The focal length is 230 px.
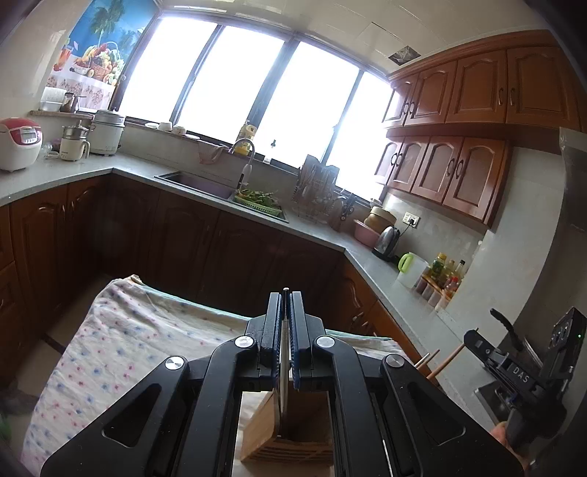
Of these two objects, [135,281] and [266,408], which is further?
[135,281]

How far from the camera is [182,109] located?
154.0 cm

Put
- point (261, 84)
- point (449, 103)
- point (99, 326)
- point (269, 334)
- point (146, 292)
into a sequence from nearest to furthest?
point (269, 334), point (99, 326), point (146, 292), point (449, 103), point (261, 84)

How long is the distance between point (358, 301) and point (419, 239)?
782 millimetres

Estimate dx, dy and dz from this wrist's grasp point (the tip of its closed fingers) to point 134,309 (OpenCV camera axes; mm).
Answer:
(-284, 98, 222)

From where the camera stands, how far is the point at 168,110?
1507 mm

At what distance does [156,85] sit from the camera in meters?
1.397

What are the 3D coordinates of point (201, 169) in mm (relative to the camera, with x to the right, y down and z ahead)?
(-587, -518, 1525)

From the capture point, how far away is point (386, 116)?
4.862ft

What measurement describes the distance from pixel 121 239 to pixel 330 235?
129.6cm

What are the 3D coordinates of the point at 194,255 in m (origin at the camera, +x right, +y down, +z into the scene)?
(-0.490, 0.080, 1.193)

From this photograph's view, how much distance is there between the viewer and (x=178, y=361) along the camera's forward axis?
67mm

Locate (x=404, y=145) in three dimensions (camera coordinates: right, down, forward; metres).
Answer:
(0.877, -0.687, 1.354)

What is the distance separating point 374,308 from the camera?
2.741 feet

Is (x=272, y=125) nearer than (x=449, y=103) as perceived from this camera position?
No

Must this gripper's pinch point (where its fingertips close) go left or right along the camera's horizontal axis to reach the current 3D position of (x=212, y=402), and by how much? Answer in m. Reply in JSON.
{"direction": "left", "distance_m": 0.020}

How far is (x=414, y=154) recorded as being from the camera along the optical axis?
4.076 ft

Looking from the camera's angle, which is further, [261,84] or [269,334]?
[261,84]

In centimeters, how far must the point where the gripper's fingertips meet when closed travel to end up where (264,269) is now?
114.5

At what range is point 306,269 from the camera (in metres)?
1.283

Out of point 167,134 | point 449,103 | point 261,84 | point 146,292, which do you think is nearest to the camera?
point 146,292

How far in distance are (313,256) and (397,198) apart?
1.071 meters

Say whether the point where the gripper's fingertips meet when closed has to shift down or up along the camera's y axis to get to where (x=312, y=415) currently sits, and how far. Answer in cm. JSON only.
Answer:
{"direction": "down", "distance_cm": 17.7}

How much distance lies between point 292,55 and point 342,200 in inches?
52.47

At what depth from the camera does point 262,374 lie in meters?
0.069

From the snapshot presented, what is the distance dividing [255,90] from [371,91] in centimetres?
104.2

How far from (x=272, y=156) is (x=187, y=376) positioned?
1.769 m
